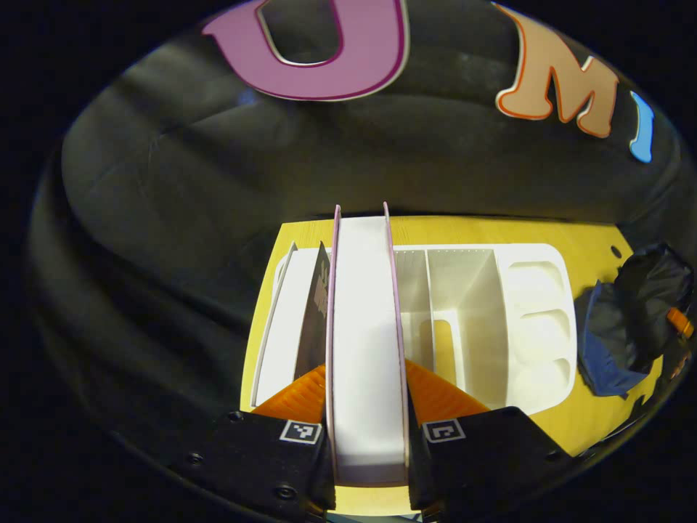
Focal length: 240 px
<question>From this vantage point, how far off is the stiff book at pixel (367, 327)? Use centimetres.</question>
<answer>12 centimetres</answer>
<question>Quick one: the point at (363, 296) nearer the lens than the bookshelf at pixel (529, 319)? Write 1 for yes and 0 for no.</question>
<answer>1</answer>
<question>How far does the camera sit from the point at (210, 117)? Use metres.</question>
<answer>0.24 metres</answer>
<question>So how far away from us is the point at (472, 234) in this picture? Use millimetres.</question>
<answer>470 millimetres</answer>
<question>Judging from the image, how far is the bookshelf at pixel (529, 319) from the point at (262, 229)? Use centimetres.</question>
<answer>53 centimetres</answer>
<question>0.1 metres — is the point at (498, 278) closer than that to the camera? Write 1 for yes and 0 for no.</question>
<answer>0</answer>
